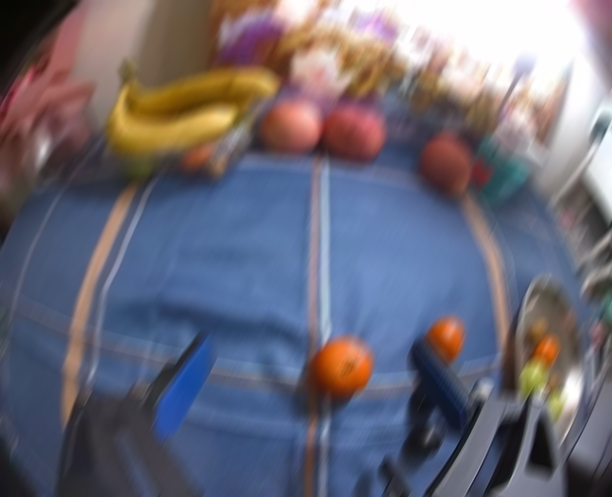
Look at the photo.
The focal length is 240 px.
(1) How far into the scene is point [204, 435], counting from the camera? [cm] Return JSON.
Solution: {"value_cm": 12.4}
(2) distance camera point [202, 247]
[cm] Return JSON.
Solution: {"value_cm": 19.2}
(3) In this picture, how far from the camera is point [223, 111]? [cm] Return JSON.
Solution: {"value_cm": 19.4}
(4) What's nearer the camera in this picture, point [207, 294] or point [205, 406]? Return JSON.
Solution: {"value": "point [205, 406]"}
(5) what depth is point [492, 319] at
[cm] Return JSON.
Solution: {"value_cm": 19.1}
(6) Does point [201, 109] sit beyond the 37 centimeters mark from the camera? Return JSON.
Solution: {"value": false}
